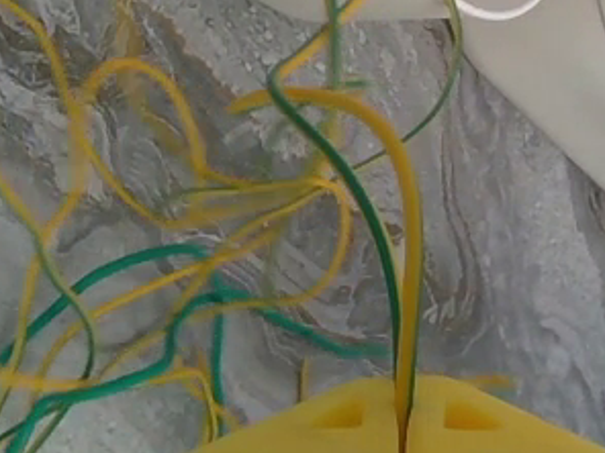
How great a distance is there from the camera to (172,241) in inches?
9.10

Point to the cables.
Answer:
[307,180]

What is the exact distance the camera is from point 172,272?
23.2 cm

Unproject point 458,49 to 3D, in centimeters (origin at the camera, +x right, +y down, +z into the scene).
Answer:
(6.1, -6.9, 30.6)

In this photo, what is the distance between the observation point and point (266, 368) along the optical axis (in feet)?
0.848

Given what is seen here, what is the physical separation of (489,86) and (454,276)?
0.083 m

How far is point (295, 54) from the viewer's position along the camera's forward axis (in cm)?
25.6

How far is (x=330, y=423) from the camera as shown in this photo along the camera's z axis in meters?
0.083

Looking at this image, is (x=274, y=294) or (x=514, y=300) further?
(x=514, y=300)

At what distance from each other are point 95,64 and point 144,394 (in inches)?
3.51

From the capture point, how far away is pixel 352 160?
28.0 centimetres

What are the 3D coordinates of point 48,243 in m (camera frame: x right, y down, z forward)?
(-0.062, 0.004, 0.206)

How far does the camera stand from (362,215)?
0.933ft

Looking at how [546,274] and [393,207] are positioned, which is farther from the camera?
[546,274]

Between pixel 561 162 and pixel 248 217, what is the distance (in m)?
0.199

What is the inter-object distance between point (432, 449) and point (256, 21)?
0.193 meters

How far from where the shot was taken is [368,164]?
0.282 m

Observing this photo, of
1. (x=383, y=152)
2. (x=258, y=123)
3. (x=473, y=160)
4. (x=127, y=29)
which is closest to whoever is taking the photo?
(x=127, y=29)
